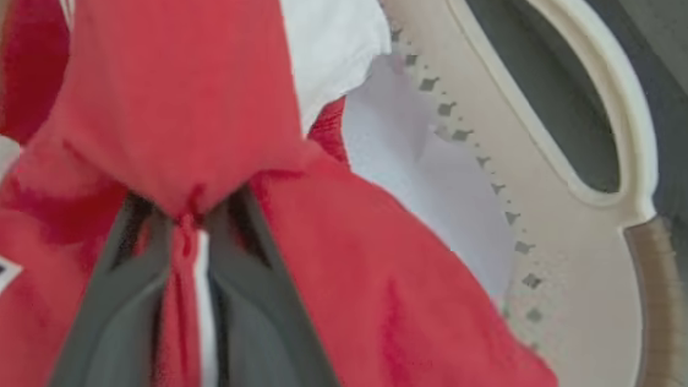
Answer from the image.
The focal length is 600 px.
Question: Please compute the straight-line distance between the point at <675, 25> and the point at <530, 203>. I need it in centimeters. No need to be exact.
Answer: 12 cm

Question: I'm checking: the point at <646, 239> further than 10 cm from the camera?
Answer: Yes

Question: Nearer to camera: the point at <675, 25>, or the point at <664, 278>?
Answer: The point at <664, 278>

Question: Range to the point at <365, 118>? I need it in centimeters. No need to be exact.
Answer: 28 cm

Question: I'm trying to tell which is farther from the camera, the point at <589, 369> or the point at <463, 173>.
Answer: The point at <463, 173>

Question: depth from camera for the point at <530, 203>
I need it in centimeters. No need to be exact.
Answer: 25 cm

